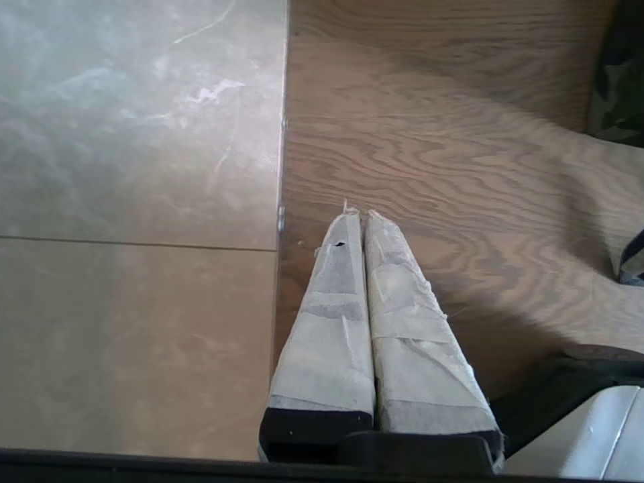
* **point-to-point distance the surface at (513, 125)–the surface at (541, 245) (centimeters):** 17.2
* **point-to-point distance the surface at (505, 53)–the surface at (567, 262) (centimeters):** 30.4
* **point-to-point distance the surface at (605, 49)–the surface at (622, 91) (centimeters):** 9.2
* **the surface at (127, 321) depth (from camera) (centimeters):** 61.3
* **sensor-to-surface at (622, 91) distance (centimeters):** 52.9
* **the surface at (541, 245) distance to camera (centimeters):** 60.1
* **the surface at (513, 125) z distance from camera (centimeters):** 60.0
